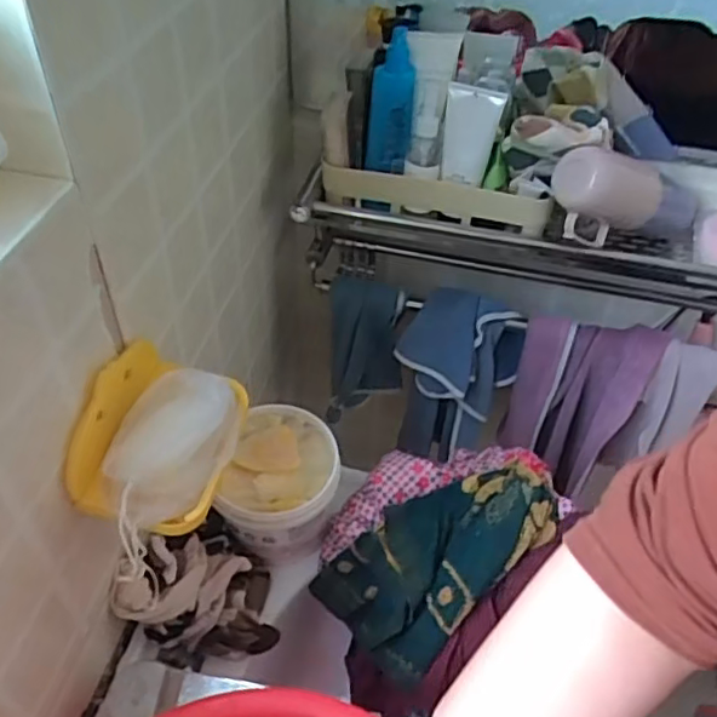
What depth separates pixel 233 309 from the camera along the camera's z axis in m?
0.78

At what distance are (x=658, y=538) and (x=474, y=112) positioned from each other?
511 mm

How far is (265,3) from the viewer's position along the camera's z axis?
691 millimetres

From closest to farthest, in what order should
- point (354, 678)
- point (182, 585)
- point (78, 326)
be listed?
point (78, 326) → point (182, 585) → point (354, 678)

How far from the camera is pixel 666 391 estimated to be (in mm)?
809

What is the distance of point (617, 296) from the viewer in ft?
2.76

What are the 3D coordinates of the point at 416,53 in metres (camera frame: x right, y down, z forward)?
(0.057, -0.304, 0.692)

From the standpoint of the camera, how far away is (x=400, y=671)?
0.62m

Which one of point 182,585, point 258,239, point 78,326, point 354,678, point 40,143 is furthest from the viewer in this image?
point 258,239

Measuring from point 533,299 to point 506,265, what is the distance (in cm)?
7.0

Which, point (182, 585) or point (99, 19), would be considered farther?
point (182, 585)

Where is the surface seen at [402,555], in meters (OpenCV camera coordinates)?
(0.041, 0.181, 0.638)

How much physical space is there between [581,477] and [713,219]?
1.133ft

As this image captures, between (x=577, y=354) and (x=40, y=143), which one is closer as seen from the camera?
(x=40, y=143)

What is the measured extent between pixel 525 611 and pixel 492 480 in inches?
11.48

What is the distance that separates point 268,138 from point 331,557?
1.499 feet

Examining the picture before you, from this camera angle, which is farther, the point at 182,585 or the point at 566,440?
the point at 566,440

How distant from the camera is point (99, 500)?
18.96 inches

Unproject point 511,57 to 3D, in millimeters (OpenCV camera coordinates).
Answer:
(166, -327, 754)

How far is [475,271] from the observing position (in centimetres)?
85.7

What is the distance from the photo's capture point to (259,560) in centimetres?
67.9

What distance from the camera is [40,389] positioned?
42.1 centimetres

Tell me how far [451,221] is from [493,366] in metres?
0.20
